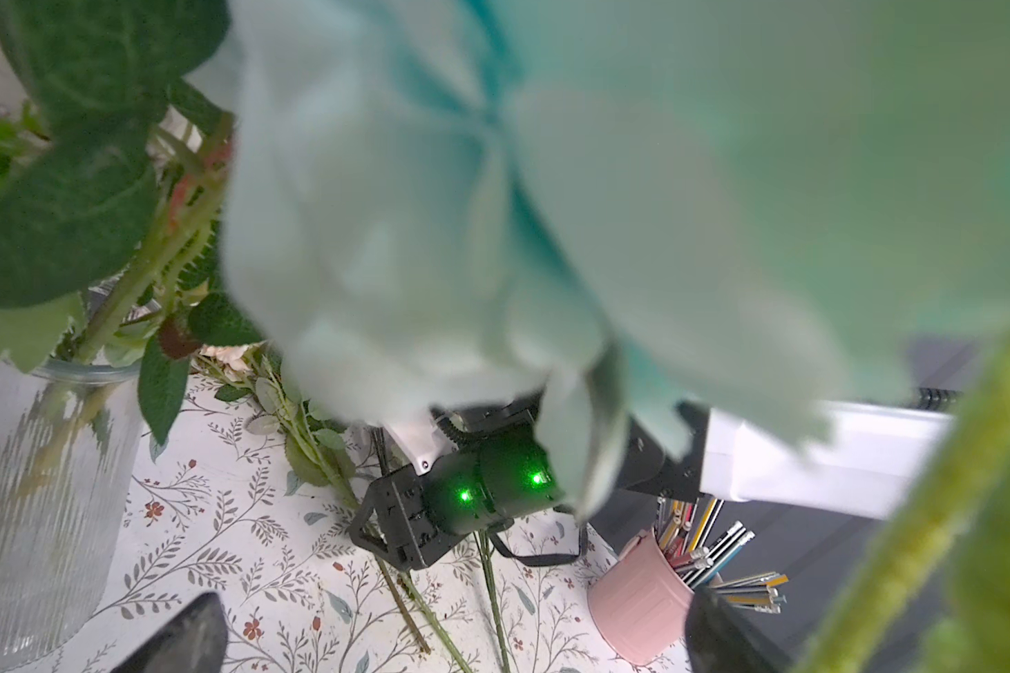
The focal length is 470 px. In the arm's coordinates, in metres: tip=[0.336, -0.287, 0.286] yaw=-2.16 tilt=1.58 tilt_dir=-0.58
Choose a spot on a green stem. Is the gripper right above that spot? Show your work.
Green stem: at (505, 662)
Where the gripper would land: (450, 618)
Offset right in the image ~ 0.211 m
Offset up in the image ~ 0.195 m, ignoring height (the point only appears below the landing spot because of the viewpoint)
Image right, in the arm's axes = (cos(yaw), sin(yaw)) = (cos(-2.16), sin(-2.16)) = (-0.556, -0.831)
Image up, in the arm's axes = (-sin(yaw), cos(yaw)) = (0.831, -0.556)
Move = offset right * image right + offset up * image up = 0.211 * (-0.556, -0.831) + 0.195 * (0.831, -0.556) = (0.045, -0.284) m
New position = tip + move = (0.336, -0.287) + (0.045, -0.284) = (0.381, -0.571) m
Distance to move = sqrt(0.045**2 + (-0.284)**2) = 0.288 m
Lined up (within 0.02 m)? 0.288 >= 0.02, so no
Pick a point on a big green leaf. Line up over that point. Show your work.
Big green leaf: at (59, 230)
Where the gripper would land: (450, 618)
Offset right in the image ~ -0.084 m
Offset up in the image ~ 0.004 m
Image right, in the arm's axes = (cos(yaw), sin(yaw)) = (cos(-2.16), sin(-2.16)) = (-0.556, -0.831)
Image up, in the arm's axes = (-sin(yaw), cos(yaw)) = (0.831, -0.556)
Move = offset right * image right + offset up * image up = -0.084 * (-0.556, -0.831) + 0.004 * (0.831, -0.556) = (0.050, 0.068) m
New position = tip + move = (0.336, -0.287) + (0.050, 0.068) = (0.386, -0.219) m
Distance to move = sqrt(0.050**2 + 0.068**2) = 0.084 m
Already lined up (within 0.02 m)? 0.084 >= 0.02, so no
